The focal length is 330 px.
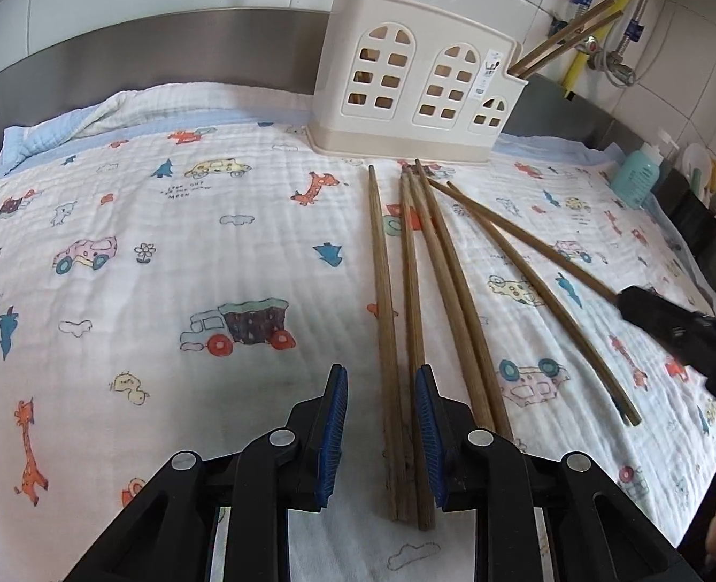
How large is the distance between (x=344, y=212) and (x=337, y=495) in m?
0.164

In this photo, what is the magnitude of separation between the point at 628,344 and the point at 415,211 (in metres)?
0.200

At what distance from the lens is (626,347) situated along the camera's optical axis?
18.9 cm

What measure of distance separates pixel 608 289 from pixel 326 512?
10.56 inches

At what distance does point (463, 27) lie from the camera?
180 mm

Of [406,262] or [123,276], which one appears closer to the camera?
[123,276]

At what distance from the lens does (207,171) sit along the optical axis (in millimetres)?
213

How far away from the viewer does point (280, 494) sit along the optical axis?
0.063 m

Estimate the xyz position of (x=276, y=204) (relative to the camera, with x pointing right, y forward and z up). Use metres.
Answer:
(-0.052, 0.201, 0.055)

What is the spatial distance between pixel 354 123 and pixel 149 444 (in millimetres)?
253

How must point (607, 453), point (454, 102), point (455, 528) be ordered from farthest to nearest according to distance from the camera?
point (454, 102) > point (607, 453) > point (455, 528)

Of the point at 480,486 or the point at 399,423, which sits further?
the point at 399,423

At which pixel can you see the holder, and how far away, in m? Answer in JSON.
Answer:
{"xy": [415, 79], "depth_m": 0.217}

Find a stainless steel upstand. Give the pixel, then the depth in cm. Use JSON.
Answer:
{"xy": [163, 47], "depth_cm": 21.9}

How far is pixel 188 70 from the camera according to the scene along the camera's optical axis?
0.822 ft

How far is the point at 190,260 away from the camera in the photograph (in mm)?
160

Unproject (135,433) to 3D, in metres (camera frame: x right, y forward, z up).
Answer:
(-0.090, 0.101, -0.056)

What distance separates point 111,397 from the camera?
106 mm

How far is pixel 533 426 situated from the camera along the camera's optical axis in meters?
0.138
